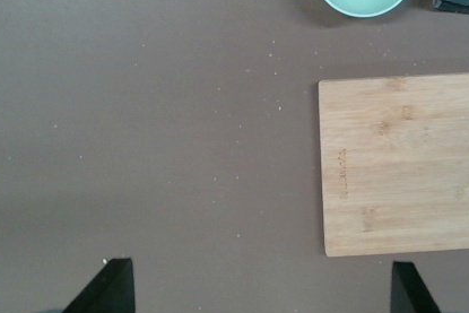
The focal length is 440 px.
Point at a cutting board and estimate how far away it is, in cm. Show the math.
Location: (428, 167)
Edges: (447, 75), (456, 249)
Apparent span = sqrt((456 - 447)^2 + (249 - 75)^2) = 174 px
True span ≈ 23.7 cm
Depth = focal length * true span / apparent span = 440 * 23.7 / 174 = 59.9 cm
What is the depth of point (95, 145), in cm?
56.4
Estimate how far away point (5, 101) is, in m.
0.551
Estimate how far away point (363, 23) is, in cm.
53.9
